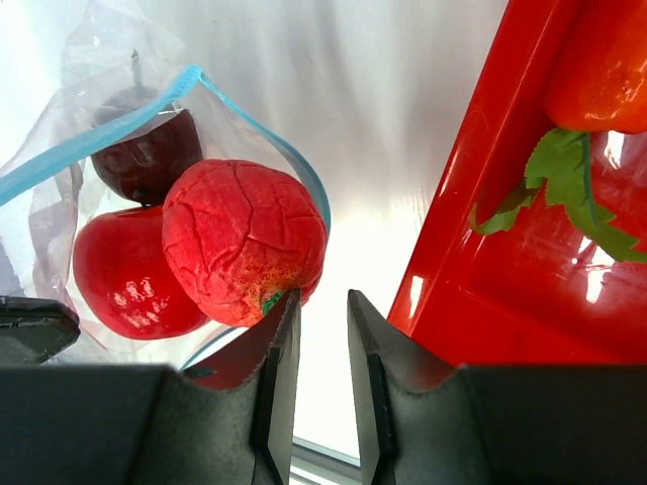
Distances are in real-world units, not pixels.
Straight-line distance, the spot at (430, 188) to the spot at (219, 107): 0.15 metres.
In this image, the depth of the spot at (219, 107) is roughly 0.27 metres.
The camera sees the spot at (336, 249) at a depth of 0.27 metres.
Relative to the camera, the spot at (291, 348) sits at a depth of 0.12 metres.
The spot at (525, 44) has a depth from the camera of 0.11 metres.
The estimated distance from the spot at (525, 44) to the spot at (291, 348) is 0.11 metres.
